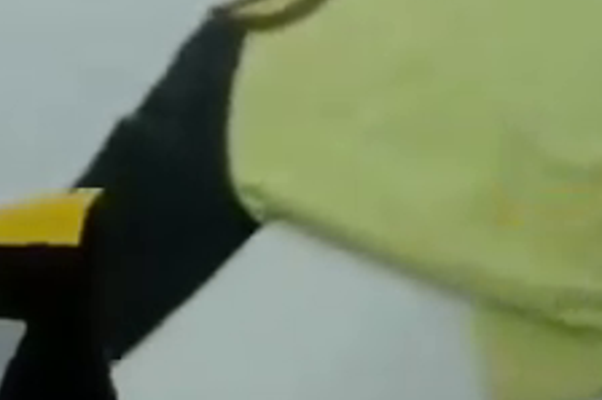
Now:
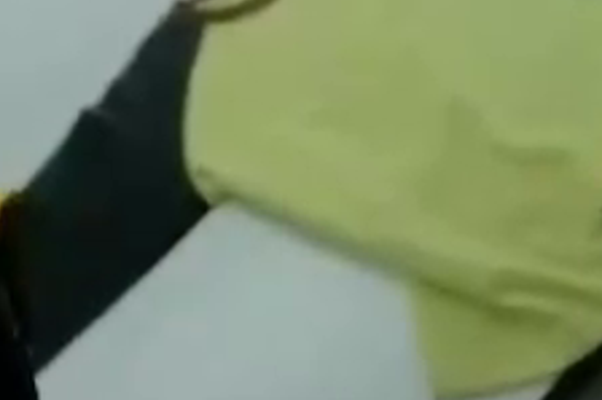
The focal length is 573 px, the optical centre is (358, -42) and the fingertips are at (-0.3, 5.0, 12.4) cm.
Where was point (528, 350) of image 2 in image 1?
[594, 366]
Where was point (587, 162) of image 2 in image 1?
out of view
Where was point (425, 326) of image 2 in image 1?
[487, 344]
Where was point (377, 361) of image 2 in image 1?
[439, 379]
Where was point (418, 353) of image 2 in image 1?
[481, 370]
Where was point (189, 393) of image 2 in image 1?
out of view
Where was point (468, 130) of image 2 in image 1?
[522, 144]
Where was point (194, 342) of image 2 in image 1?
[249, 364]
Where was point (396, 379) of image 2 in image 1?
[459, 397]
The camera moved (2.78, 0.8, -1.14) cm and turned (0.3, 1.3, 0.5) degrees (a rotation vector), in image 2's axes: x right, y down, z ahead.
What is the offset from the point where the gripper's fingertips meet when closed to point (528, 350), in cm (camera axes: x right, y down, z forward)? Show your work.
In image 1: (594, 366)
Lens distortion: too large to triangulate
Depth by eye ≈ 23.1 cm
Right of the camera ≈ 8.6 cm
Down from the camera ≈ 19.9 cm
Offset = (right, down, depth) - fingertips = (8.6, 19.9, 23.1) - (-0.3, 5.0, 12.4) = (8.9, 14.9, 10.7) cm
Between the fingers? no
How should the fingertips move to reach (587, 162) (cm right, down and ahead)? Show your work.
In image 1: out of view, so can't triangulate
Depth by eye ≈ 31.9 cm
Right of the camera ≈ 14.2 cm
Down from the camera ≈ 12.7 cm
Offset = (right, down, depth) - fingertips = (14.2, 12.7, 31.9) - (-0.3, 5.0, 12.4) = (14.5, 7.7, 19.5) cm
Between the fingers? no
